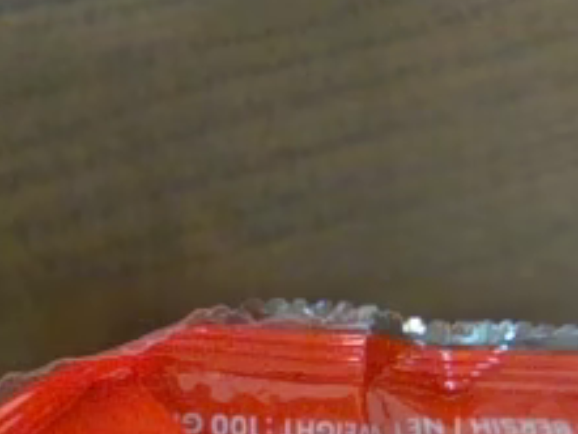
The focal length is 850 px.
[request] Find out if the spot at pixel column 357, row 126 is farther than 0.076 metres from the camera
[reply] Yep
